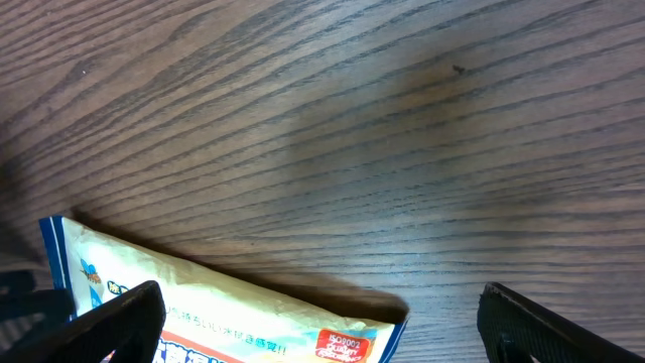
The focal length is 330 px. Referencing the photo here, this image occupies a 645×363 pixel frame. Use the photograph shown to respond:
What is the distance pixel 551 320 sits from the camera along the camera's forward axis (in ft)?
0.228

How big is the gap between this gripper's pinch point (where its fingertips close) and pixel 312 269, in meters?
0.103

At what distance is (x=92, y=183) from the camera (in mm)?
212

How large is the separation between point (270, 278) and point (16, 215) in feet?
0.660

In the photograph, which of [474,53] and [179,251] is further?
[179,251]

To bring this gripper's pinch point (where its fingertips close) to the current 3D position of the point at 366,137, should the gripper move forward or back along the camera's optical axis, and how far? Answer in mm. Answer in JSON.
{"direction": "forward", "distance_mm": 65}

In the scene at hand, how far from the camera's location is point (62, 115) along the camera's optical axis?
0.650 feet

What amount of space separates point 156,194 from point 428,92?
0.168m

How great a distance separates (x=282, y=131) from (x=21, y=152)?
0.616 ft

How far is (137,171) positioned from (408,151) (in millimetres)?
161

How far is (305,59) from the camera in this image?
0.153 meters

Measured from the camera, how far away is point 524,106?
0.139 meters

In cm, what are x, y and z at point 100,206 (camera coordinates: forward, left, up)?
(21.8, 14.7, -1.8)

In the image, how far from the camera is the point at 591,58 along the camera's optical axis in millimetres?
128

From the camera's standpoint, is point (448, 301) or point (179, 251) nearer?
point (448, 301)

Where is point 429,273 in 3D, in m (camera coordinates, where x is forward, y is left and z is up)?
(0.179, -0.061, -0.051)

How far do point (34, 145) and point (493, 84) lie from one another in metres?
0.272

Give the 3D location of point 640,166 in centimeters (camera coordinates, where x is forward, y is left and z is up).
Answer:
(13.7, -13.6, 0.6)

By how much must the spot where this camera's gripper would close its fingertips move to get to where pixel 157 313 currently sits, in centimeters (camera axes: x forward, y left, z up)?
(-0.2, 4.6, -0.3)

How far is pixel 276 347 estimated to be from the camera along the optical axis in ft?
0.621

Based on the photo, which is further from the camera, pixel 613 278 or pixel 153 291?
pixel 613 278

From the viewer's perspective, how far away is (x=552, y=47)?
0.425 feet

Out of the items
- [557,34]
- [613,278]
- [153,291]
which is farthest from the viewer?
[613,278]

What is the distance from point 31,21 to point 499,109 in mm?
248

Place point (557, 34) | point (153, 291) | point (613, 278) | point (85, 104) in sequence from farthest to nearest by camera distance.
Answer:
point (85, 104) → point (613, 278) → point (557, 34) → point (153, 291)

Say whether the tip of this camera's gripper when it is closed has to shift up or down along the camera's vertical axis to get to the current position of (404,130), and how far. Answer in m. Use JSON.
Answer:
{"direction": "up", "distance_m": 0.058}

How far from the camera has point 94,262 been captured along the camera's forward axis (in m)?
0.202
